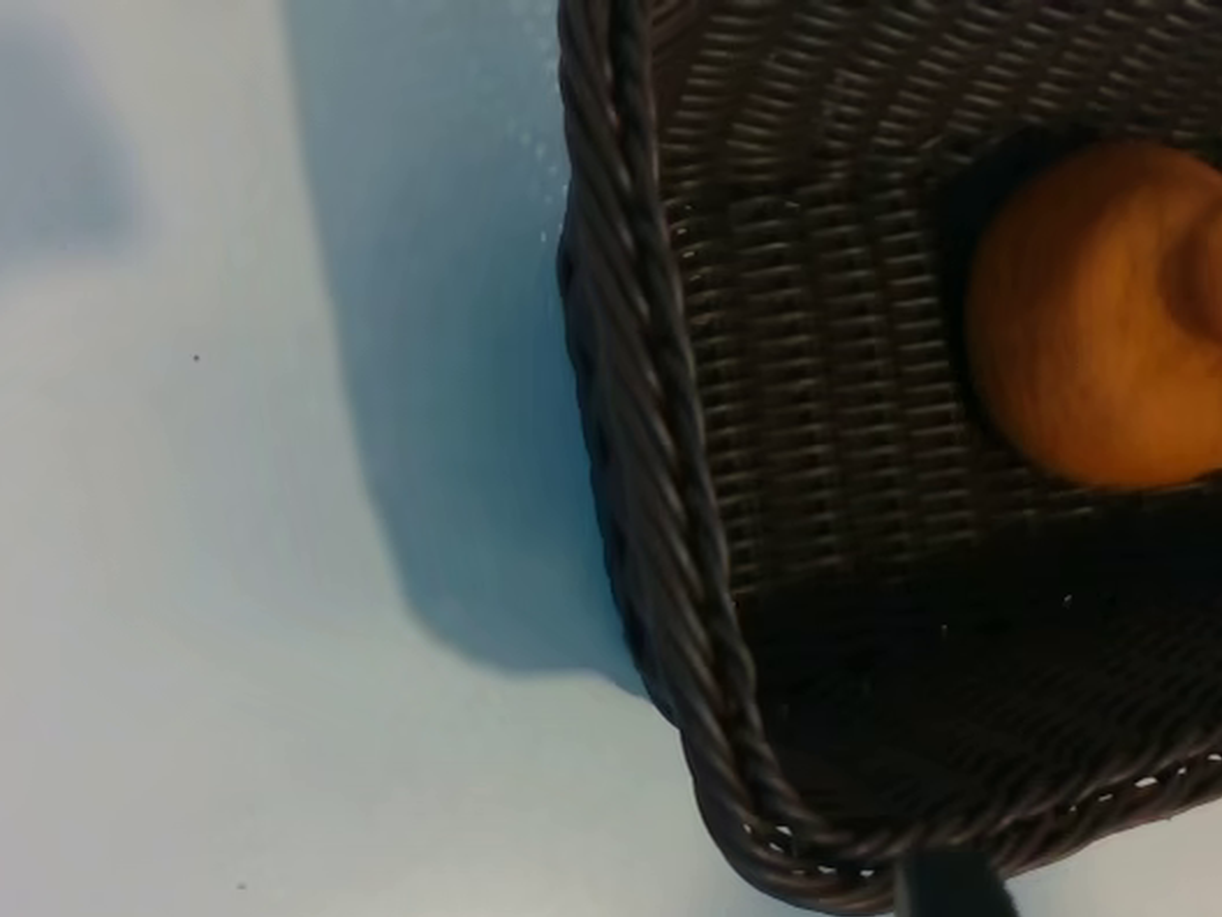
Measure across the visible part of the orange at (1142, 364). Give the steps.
Physical span: about 5.7 cm
Edges: (1142, 142), (1142, 489)
Span in the image = 489 - 142 = 347 px
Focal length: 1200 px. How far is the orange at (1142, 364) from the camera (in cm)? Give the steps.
Distance from the camera = focal length * physical span / span in the image = 1200 * 5.7 / 347 = 19.7 cm
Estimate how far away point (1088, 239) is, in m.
0.190
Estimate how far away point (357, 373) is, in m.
0.182
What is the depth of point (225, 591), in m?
0.175
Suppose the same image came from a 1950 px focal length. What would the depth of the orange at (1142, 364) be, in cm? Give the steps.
Distance from the camera = focal length * physical span / span in the image = 1950 * 5.7 / 347 = 32.0 cm
